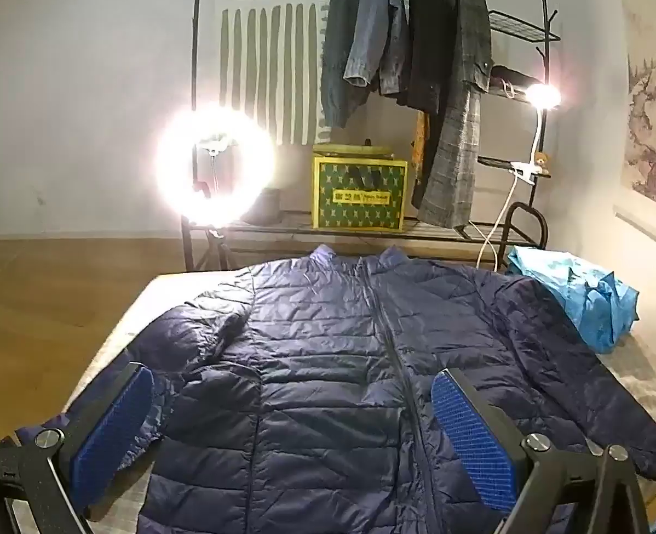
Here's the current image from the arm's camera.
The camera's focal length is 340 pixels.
closest to lens, the surface at column 118, row 223 or the surface at column 299, row 17: surface at column 299, row 17
closer: the surface at column 168, row 516 or the surface at column 30, row 414: surface at column 168, row 516
the surface at column 30, row 414 distance from the surface at column 118, row 223 (cm): 128
the surface at column 120, row 205 camera range (cm): 159
range the surface at column 168, row 516 to the surface at column 109, row 196 (cm): 179
nearest to cam (the surface at column 109, row 196|the surface at column 254, row 420): surface at column 254, row 420
